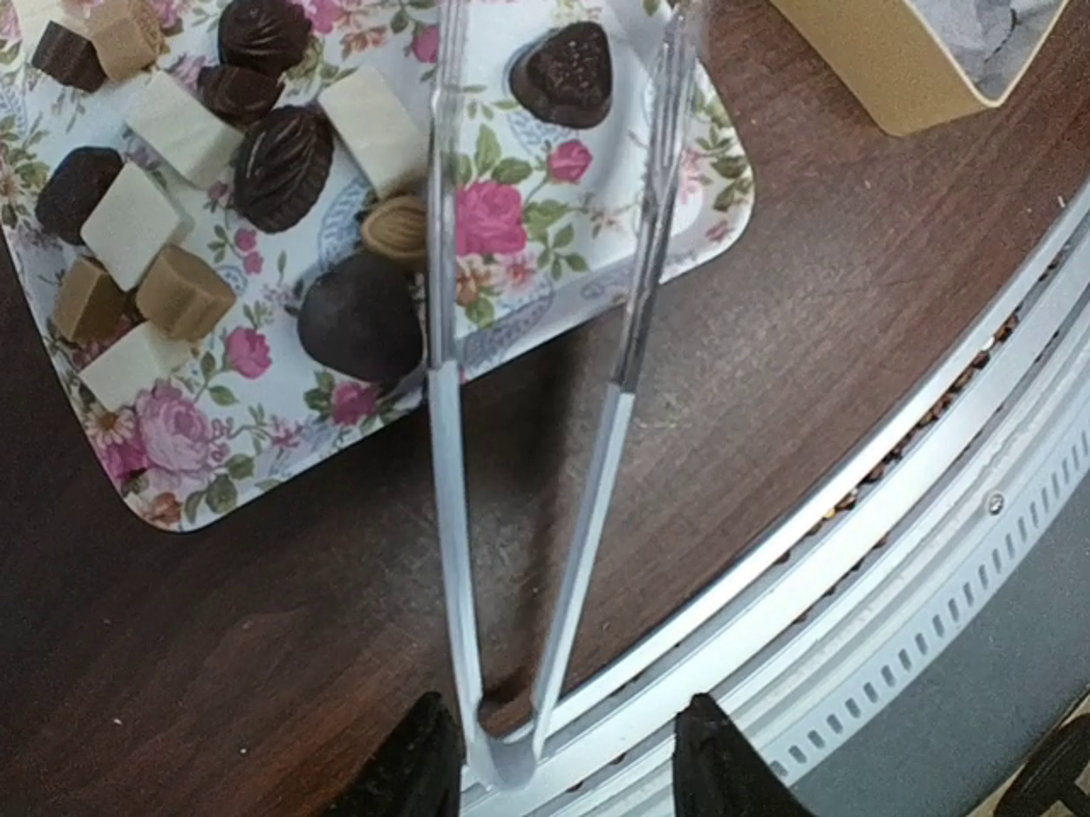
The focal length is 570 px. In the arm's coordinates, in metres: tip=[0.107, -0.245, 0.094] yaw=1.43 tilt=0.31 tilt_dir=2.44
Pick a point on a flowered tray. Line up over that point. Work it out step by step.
Flowered tray: pixel (206, 441)
Going straight down, the gripper lands at: (519, 548)
Offset right in the picture: about -0.097 m
Offset up in the picture: about 0.038 m
Picture right, in the arm's axes = (cos(yaw), sin(yaw)) = (cos(1.43), sin(1.43)) = (0.140, 0.990)
Picture up, in the arm's axes = (-sin(yaw), cos(yaw)) = (-0.990, 0.140)
Move = offset right * picture right + offset up * picture up = -0.097 * (0.140, 0.990) + 0.038 * (-0.990, 0.140) = (-0.051, -0.091) m
New position = tip + move = (0.107, -0.245) + (-0.051, -0.091) = (0.056, -0.336) m
Length of the move = sqrt((-0.051)^2 + (-0.091)^2) = 0.104 m
Lined up to begin with (within 0.02 m)? 0.104 >= 0.02, so no
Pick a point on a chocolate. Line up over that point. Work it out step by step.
Chocolate: pixel (285, 154)
Going straight down, the gripper lands at: (519, 548)
Offset right in the picture: about -0.064 m
Offset up in the picture: about 0.117 m
Picture right, in the arm's axes = (cos(yaw), sin(yaw)) = (cos(1.43), sin(1.43)) = (0.140, 0.990)
Picture up, in the arm's axes = (-sin(yaw), cos(yaw)) = (-0.990, 0.140)
Move = offset right * picture right + offset up * picture up = -0.064 * (0.140, 0.990) + 0.117 * (-0.990, 0.140) = (-0.125, -0.047) m
New position = tip + move = (0.107, -0.245) + (-0.125, -0.047) = (-0.018, -0.292) m
Length of the move = sqrt((-0.125)^2 + (-0.047)^2) = 0.134 m
Lined up to begin with (within 0.02 m)? 0.134 >= 0.02, so no
